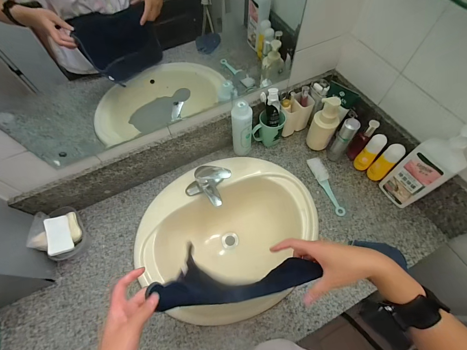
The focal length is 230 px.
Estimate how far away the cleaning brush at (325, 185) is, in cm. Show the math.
Opposite edges: (311, 158), (344, 215)
Actual span across the line of sight ≈ 20.2 cm
Span in pixels = sqrt((344 - 311)^2 + (215 - 158)^2) = 66 px
Depth = focal length * actual span / span in pixels = 230 * 20.2 / 66 = 70.4 cm
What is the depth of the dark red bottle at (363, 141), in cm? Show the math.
Opposite edges: (377, 120), (347, 157)
Actual span across the line of sight ≈ 14.3 cm
Span in pixels = sqrt((377 - 347)^2 + (157 - 120)^2) = 48 px
Depth = focal length * actual span / span in pixels = 230 * 14.3 / 48 = 68.5 cm
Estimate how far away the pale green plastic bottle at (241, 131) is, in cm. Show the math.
Opposite edges: (241, 99), (241, 156)
Actual span across the line of sight ≈ 17.6 cm
Span in pixels = 156 - 99 = 57 px
Depth = focal length * actual span / span in pixels = 230 * 17.6 / 57 = 71.0 cm
